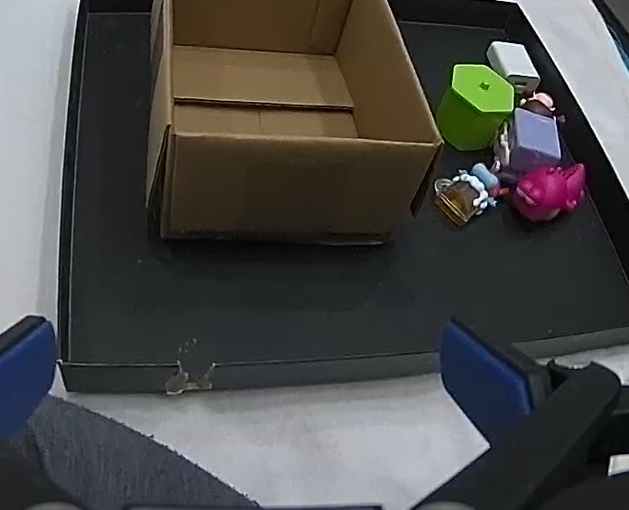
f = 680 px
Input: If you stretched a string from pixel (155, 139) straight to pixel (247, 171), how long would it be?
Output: Around 6.1 cm.
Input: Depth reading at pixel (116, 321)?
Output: 36.5 cm.
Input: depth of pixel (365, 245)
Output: Its depth is about 43.3 cm.
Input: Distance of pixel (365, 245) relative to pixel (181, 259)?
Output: Straight line: 11.7 cm.
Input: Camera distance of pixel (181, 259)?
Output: Maybe 39.7 cm.
